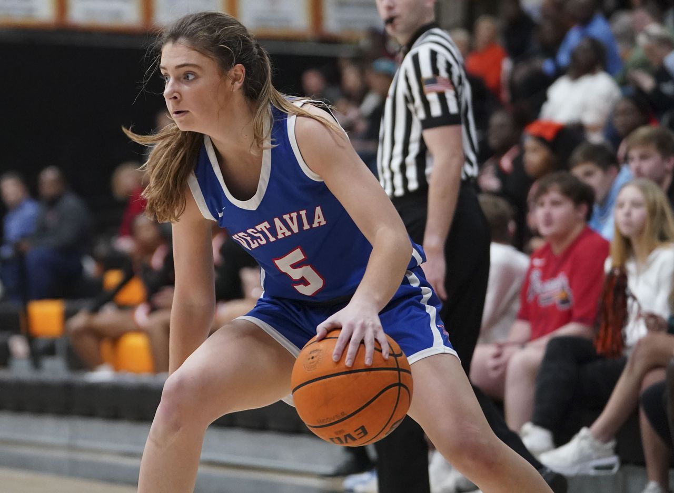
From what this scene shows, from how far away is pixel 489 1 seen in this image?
23609 millimetres

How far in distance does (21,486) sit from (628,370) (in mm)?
3857

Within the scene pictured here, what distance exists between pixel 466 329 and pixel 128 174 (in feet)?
43.3

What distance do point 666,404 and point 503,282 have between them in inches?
95.4

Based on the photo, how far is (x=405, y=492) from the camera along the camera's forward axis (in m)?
6.56

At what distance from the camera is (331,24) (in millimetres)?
22344

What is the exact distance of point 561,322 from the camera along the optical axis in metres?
8.95

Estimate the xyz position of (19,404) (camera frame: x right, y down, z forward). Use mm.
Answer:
(-2314, 1156, 13977)

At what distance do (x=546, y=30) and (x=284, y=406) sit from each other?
26.1 ft

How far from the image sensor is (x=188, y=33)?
16.7 feet

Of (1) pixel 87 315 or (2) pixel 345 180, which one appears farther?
(1) pixel 87 315

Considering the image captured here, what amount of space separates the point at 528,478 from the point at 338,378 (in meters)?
0.72

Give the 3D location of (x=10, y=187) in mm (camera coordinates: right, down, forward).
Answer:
(-3397, -619, 19922)

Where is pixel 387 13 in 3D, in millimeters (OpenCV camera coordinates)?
(180, -835, 6855)

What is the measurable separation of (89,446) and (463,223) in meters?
6.51

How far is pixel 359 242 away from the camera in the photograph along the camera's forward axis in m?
5.46

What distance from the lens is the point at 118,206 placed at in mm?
23469

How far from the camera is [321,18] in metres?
22.2

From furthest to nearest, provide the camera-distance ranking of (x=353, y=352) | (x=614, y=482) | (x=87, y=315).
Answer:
(x=87, y=315) > (x=614, y=482) > (x=353, y=352)

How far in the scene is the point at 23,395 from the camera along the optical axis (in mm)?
13875

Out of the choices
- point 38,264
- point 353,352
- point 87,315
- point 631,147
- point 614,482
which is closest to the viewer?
point 353,352

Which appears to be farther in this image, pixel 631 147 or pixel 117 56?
pixel 117 56
